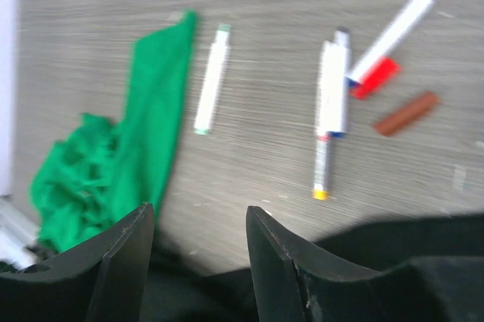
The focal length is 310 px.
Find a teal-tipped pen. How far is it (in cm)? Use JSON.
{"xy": [212, 79], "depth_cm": 31.8}
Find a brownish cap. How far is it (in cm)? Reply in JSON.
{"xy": [406, 113], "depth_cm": 21.6}
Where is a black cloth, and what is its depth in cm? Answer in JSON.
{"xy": [406, 236], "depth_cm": 22.1}
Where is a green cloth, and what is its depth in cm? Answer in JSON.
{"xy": [148, 129], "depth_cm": 36.3}
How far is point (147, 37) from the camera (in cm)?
36.5
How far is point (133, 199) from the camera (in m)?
0.370
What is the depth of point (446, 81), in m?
0.209
